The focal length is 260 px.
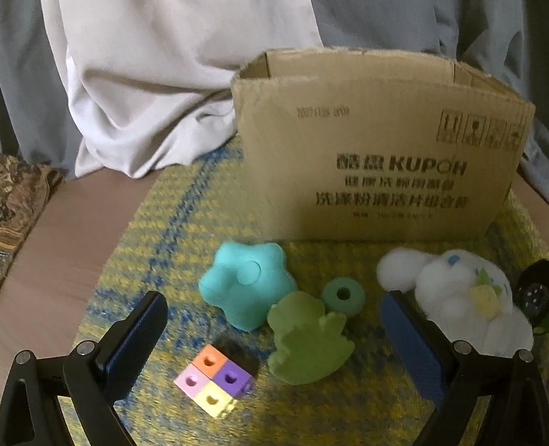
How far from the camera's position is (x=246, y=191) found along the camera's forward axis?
1.028 ft

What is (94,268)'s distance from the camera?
0.848 feet

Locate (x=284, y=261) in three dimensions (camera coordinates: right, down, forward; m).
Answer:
(0.008, 0.031, 0.210)

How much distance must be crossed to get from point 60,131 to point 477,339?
78.9cm

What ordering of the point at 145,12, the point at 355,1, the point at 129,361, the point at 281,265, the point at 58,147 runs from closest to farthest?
the point at 129,361 → the point at 281,265 → the point at 145,12 → the point at 355,1 → the point at 58,147

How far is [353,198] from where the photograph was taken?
7.65 inches

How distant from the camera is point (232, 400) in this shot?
138 mm

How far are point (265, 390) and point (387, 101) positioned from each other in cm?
20.3

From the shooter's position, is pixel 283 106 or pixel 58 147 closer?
pixel 283 106

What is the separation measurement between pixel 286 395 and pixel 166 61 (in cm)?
40.9

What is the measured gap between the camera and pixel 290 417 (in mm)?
137

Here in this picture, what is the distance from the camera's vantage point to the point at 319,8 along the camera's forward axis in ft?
1.001

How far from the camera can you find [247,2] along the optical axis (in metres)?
0.259

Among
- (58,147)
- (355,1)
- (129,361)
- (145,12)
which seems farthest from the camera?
(58,147)

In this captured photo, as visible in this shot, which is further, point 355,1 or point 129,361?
point 355,1

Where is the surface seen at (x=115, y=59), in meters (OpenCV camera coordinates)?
(-0.210, -0.216, 0.249)

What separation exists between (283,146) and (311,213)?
65 mm

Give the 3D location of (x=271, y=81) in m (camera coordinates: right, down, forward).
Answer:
(-0.002, -0.084, 0.140)

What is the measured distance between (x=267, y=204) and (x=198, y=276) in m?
0.093

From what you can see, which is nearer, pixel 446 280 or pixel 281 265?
pixel 446 280

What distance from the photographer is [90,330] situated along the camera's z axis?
0.195 meters

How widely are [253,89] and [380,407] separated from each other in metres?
0.221

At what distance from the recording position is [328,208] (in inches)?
8.12
